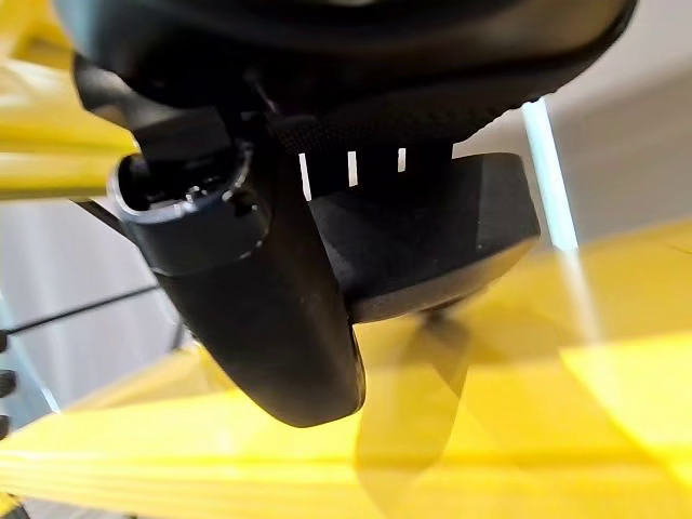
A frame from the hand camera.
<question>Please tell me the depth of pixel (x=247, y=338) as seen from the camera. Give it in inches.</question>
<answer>About 2.6 inches.</answer>
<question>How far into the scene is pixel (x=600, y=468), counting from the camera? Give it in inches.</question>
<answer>About 5.2 inches.</answer>
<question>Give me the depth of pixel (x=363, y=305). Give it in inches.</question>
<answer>About 3.5 inches.</answer>
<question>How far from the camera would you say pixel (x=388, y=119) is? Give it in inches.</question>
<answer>About 2.5 inches.</answer>
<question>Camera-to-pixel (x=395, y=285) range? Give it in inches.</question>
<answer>About 3.4 inches.</answer>
